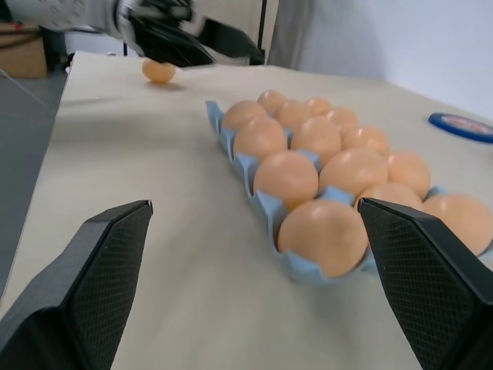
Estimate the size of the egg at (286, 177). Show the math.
Real span ~ 3.8 cm
Edge pixels: (261, 163), (315, 194)
Span in the image = sqrt((315 - 261)**2 + (194 - 163)**2) = 62 px
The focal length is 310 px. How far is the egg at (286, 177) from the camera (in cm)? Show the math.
Distance from the camera = focal length * real span / span in the image = 310 * 3.8 / 62 = 19.0 cm
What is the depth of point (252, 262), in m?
0.174
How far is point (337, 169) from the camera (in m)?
0.199
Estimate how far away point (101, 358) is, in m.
0.065
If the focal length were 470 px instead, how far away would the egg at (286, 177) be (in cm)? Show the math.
Distance from the camera = focal length * real span / span in the image = 470 * 3.8 / 62 = 28.8 cm
